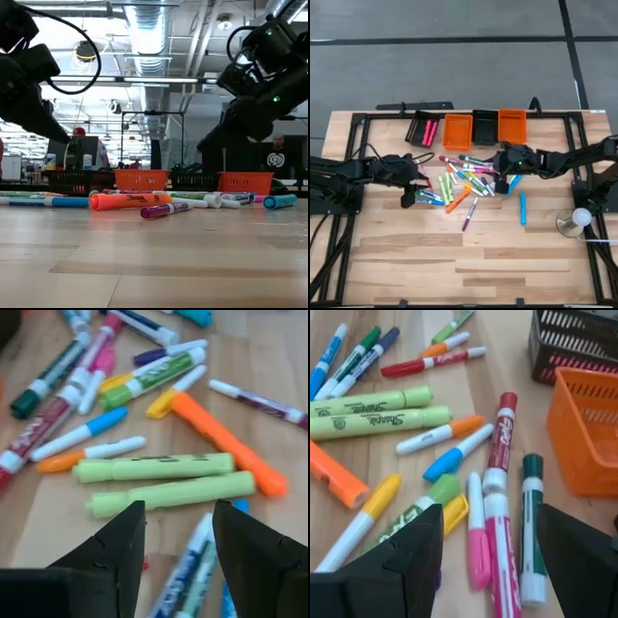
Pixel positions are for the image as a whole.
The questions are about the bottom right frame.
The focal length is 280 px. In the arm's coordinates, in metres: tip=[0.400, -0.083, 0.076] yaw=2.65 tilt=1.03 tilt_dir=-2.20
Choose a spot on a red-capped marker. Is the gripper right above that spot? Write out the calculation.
Red-capped marker: at (501, 438)
Where the gripper would land: (448, 577)
Gap right in the image ≈ 0.039 m
Gap up in the image ≈ 0.112 m
Image right, in the arm's axes = (cos(yaw), sin(yaw)) = (cos(2.65), sin(2.65)) = (-0.882, 0.472)
Image up, in the arm's axes = (-sin(yaw), cos(yaw)) = (-0.472, -0.882)
Move = gap right * image right + gap up * image up = 0.039 * (-0.882, 0.472) + 0.112 * (-0.472, -0.882) = (-0.087, -0.080) m
Goal = tip + move = (0.400, -0.083) + (-0.087, -0.080) = (0.313, -0.163) m
Distance to move = sqrt((-0.087)^2 + (-0.080)^2) = 0.118 m
Lined up (within 0.02 m)? 0.118 >= 0.02, so no
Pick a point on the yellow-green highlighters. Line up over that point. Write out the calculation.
Yellow-green highlighters: at (373, 423)
Where the gripper would land: (448, 577)
Gap right in the image ≈ -0.068 m
Gap up in the image ≈ 0.112 m
Image right, in the arm's axes = (cos(yaw), sin(yaw)) = (cos(2.65), sin(2.65)) = (-0.882, 0.472)
Image up, in the arm's axes = (-sin(yaw), cos(yaw)) = (-0.472, -0.882)
Move = gap right * image right + gap up * image up = -0.068 * (-0.882, 0.472) + 0.112 * (-0.472, -0.882) = (0.007, -0.131) m
Goal = tip + move = (0.400, -0.083) + (0.007, -0.131) = (0.407, -0.214) m
Distance to move = sqrt(0.007^2 + (-0.131)^2) = 0.131 m
Lined up to begin with (within 0.02 m)? 0.131 >= 0.02, so no
